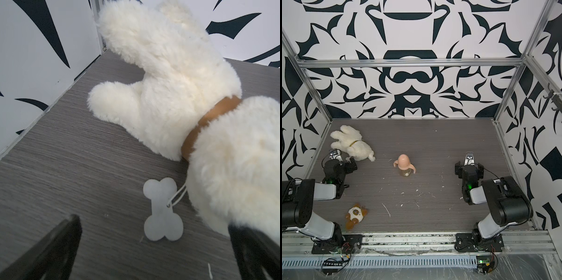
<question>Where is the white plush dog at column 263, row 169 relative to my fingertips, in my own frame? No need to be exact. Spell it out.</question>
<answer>right: five centimetres, up: four centimetres and back: zero centimetres</answer>
